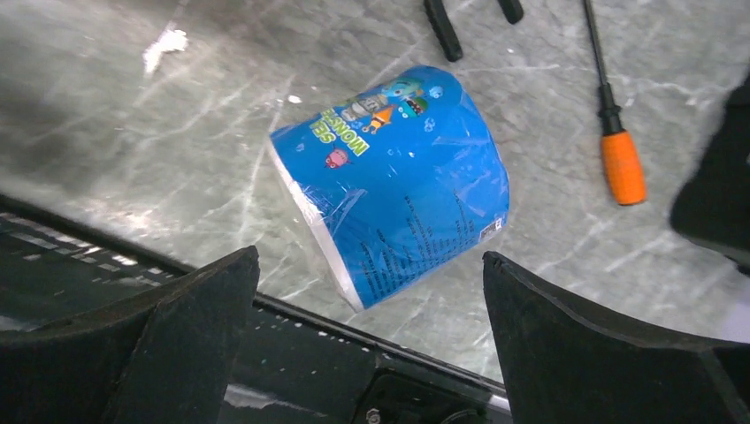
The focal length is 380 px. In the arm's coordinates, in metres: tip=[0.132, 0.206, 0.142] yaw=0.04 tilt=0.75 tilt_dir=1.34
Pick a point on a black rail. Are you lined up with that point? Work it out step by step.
Black rail: at (105, 256)
Spot straight below the gripper: (354, 240)
Offset right in the image ≈ -0.147 m
Offset up in the image ≈ -0.025 m
Image right, in the arm's axes = (cos(yaw), sin(yaw)) = (cos(0.04), sin(0.04)) = (0.999, 0.040)
Image up, in the arm's axes = (-sin(yaw), cos(yaw)) = (-0.040, 0.999)
Move = offset right × image right + offset up × image up = -0.147 × (0.999, 0.040) + (-0.025) × (-0.040, 0.999) = (-0.146, -0.031) m
New position = tip + move = (0.132, 0.206) + (-0.146, -0.031) = (-0.014, 0.175) m
Distance to move = √((-0.146)² + (-0.031)²) = 0.149 m
Lined up (within 0.02 m)? 0.149 ≥ 0.02, so no
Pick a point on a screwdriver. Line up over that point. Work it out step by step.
Screwdriver: at (619, 159)
Spot straight below the gripper: (354, 240)
Offset right in the image ≈ 0.244 m
Offset up in the image ≈ 0.034 m
Image right, in the arm's axes = (cos(yaw), sin(yaw)) = (cos(0.04), sin(0.04)) = (0.999, 0.040)
Image up, in the arm's axes = (-sin(yaw), cos(yaw)) = (-0.040, 0.999)
Move = offset right × image right + offset up × image up = 0.244 × (0.999, 0.040) + 0.034 × (-0.040, 0.999) = (0.242, 0.044) m
New position = tip + move = (0.132, 0.206) + (0.242, 0.044) = (0.374, 0.250) m
Distance to move = √(0.242² + 0.044²) = 0.246 m
Lined up already (within 0.02 m)? 0.246 ≥ 0.02, so no
